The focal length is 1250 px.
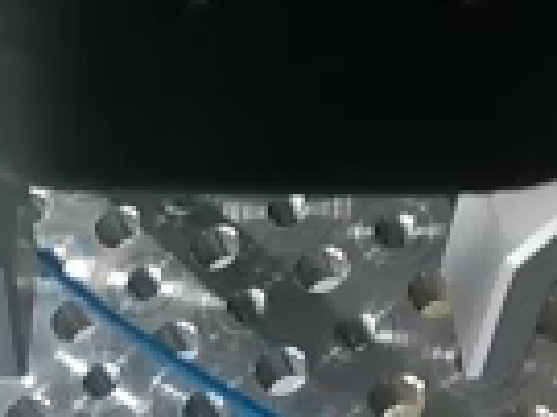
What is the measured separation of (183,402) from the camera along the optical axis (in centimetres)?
20.7

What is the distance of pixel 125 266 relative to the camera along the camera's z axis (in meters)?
0.224

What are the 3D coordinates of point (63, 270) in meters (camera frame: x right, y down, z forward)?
(-0.039, 0.011, 0.225)

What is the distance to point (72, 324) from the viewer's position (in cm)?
22.0

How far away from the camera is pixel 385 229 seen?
8.50 inches

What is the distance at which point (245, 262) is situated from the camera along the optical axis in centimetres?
21.8

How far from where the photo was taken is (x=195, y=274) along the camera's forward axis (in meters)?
0.219

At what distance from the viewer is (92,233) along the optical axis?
0.752 feet

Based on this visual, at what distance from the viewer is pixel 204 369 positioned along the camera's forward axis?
0.209 meters

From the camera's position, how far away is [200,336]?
8.37 inches

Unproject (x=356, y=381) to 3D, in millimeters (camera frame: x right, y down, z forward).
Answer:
(13, 28, 201)

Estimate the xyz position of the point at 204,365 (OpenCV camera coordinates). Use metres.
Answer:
(-0.012, 0.026, 0.209)
